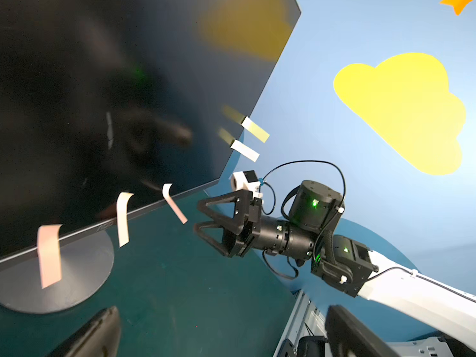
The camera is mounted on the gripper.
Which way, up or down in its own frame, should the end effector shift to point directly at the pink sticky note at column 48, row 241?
down
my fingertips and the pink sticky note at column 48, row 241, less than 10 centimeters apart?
no
